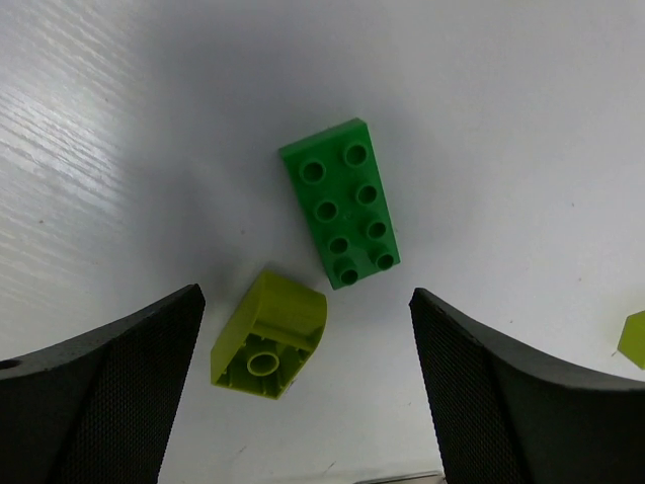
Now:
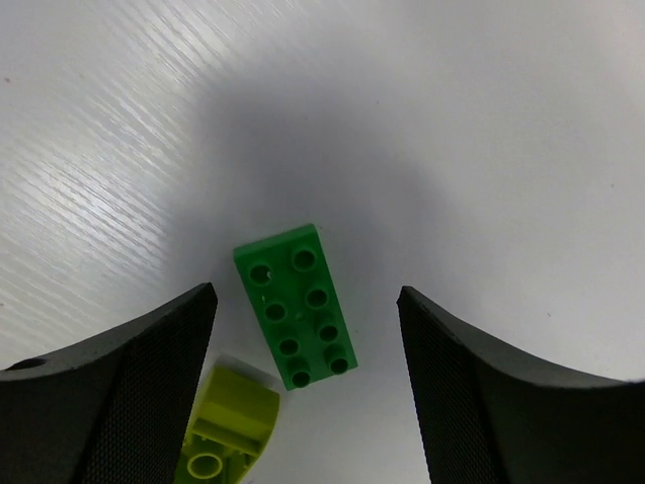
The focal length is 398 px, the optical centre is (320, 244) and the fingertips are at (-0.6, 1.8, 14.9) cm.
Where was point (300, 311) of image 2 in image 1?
[351, 208]
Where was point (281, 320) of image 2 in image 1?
[333, 219]
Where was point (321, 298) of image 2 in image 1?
[371, 194]
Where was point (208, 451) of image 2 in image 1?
[265, 350]
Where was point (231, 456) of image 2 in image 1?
[285, 353]
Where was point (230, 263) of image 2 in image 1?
[277, 163]
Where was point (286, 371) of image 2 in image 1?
[332, 272]
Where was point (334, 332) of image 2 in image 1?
[382, 229]
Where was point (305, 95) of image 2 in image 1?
out of view
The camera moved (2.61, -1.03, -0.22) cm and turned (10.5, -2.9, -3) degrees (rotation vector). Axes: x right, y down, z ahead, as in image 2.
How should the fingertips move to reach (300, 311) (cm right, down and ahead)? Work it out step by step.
Match in image 1: (351, 208)
Lens distortion: small
Without the rotation = (351, 208) rotated by (-10.5, 2.9, 3) degrees = (371, 283)
Parallax in x = 371 - 300 = 71 px
Pixels from centre = 371 - 320 = 51 px
Depth = (focal length · move right - pixels from centre · move ahead) / parallax = (398 · 2.61 - 51 · (-0.22)) / 71 = (1038.78 - (-11.22)) / 71 = 1050 / 71 = 14.8 cm
Right of the camera = (x - centre x) · depth / focal length = (300 - 320) · 14.8 / 398 = -0.7 cm
Down from the camera = (y - centre y) · depth / focal length = (311 - 244) · 14.8 / 398 = 2.5 cm
Offset = (right, down, depth) - fingertips = (-0.7, 2.5, 14.8) - (-0.6, 1.8, 14.9) = (-0.1, 0.7, -0.1) cm
Is that point where the fingertips would close? yes
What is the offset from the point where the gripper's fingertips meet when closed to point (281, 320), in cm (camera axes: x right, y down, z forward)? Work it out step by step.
Match in image 1: (333, 219)
Lens distortion: small
Without the rotation = (333, 219) rotated by (-10.5, 2.9, 3) degrees = (353, 293)
Parallax in x = 353 - 281 = 72 px
Pixels from centre = 353 - 320 = 33 px
Depth = (focal length · move right - pixels from centre · move ahead) / parallax = (398 · 2.61 - 33 · (-0.22)) / 72 = (1038.78 - (-7.26)) / 72 = 1046.04 / 72 = 14.5 cm
Right of the camera = (x - centre x) · depth / focal length = (281 - 320) · 14.5 / 398 = -1.4 cm
Down from the camera = (y - centre y) · depth / focal length = (320 - 244) · 14.5 / 398 = 2.8 cm
Offset = (right, down, depth) - fingertips = (-1.4, 2.8, 14.5) - (-0.6, 1.8, 14.9) = (-0.8, 1.0, -0.4) cm
Is that point where the fingertips would close? yes
